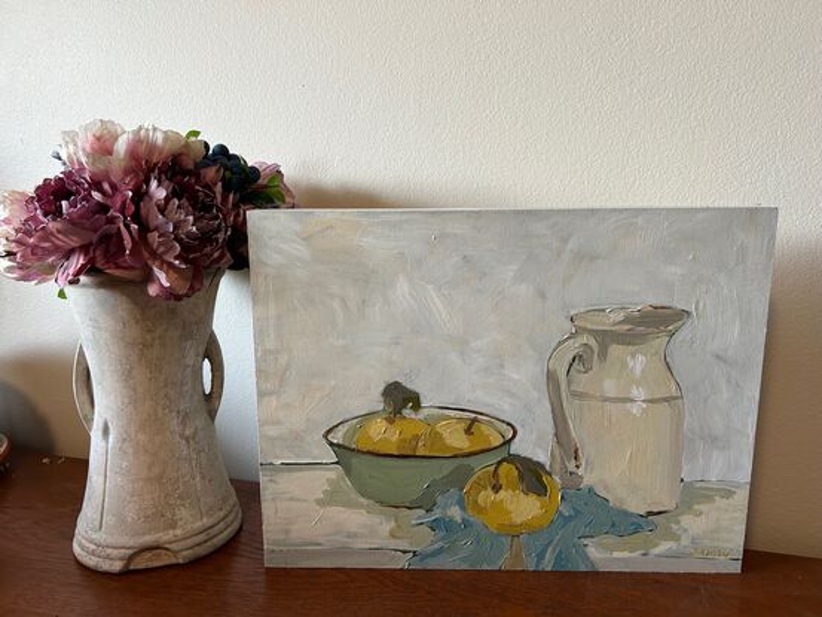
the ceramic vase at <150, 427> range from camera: 37.0 inches
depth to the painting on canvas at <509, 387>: 36.4 inches
